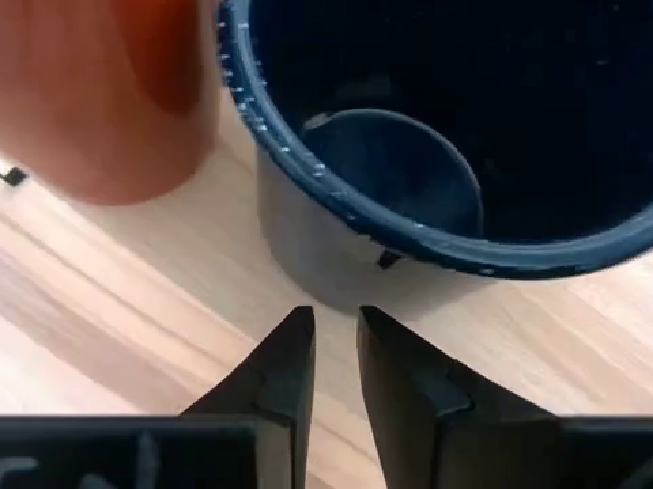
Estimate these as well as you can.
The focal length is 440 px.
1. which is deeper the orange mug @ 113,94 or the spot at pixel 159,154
The spot at pixel 159,154
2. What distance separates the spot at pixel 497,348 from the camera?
16.5 cm
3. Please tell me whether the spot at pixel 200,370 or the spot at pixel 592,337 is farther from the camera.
The spot at pixel 200,370
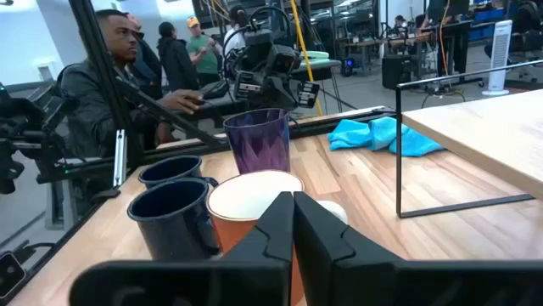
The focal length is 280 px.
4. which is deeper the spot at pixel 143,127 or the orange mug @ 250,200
The spot at pixel 143,127
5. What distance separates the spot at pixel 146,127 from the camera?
79.3 cm
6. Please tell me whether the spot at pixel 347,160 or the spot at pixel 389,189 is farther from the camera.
The spot at pixel 347,160
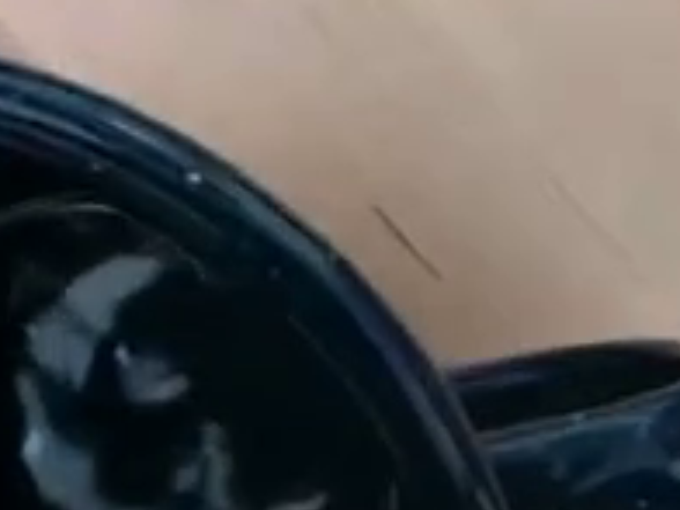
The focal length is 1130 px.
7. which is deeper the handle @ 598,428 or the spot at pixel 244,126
The spot at pixel 244,126
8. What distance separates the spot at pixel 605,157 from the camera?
16.9 cm
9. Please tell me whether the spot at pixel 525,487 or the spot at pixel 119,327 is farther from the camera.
The spot at pixel 119,327
